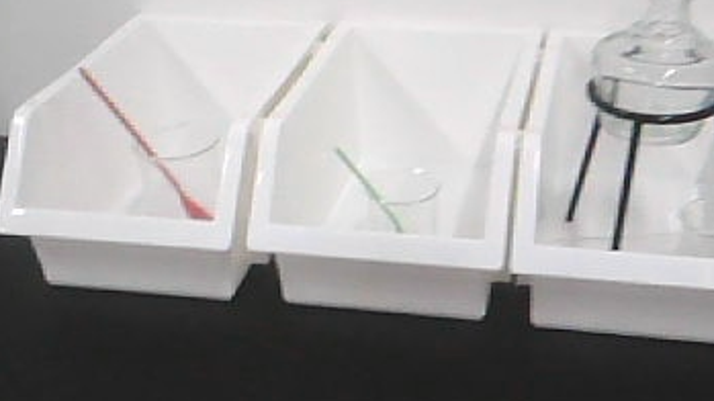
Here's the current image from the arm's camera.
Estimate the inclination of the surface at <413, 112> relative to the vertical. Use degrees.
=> 11
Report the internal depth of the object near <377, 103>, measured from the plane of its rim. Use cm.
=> 10.4
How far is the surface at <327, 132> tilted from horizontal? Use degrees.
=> 84
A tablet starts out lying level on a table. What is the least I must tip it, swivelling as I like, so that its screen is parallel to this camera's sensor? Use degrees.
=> 61
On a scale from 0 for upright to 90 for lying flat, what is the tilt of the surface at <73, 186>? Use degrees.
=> 10
